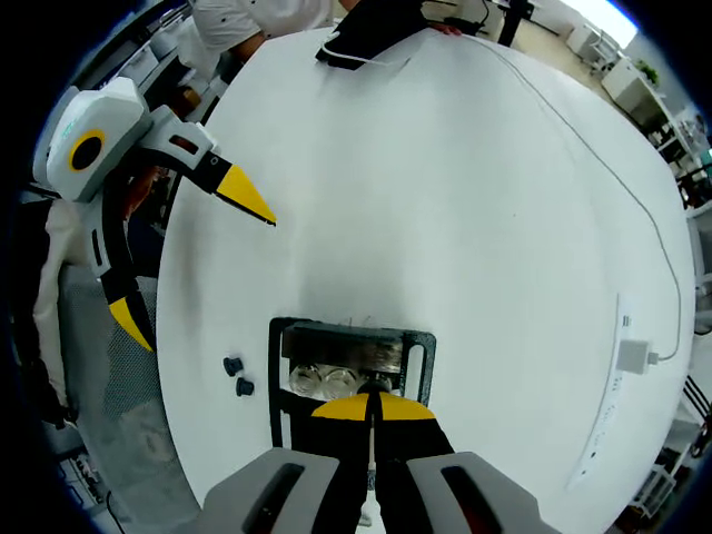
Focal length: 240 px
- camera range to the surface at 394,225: 0.192 metres
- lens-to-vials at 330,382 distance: 0.135 metres
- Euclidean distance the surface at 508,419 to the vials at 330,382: 0.175 metres
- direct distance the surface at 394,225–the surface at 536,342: 0.170 metres
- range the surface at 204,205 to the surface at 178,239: 0.053 metres
